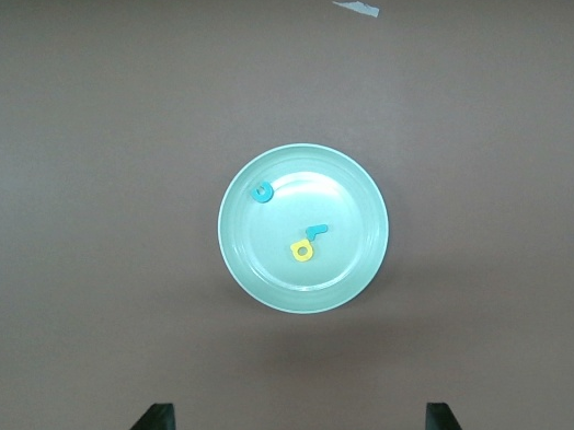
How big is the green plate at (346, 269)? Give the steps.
True size ≈ 19.8 cm
Opposite edges: (303, 143), (303, 313)
Apparent size = 313 - 143 = 170 px
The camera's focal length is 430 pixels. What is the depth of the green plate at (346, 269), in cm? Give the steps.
Depth = focal length × true size / apparent size = 430 × 19.8 / 170 = 50.1 cm
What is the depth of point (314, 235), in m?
0.513
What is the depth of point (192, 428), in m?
0.550
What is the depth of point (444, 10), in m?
0.485
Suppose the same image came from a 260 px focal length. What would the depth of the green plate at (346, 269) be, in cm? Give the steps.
Depth = focal length × true size / apparent size = 260 × 19.8 / 170 = 30.3 cm
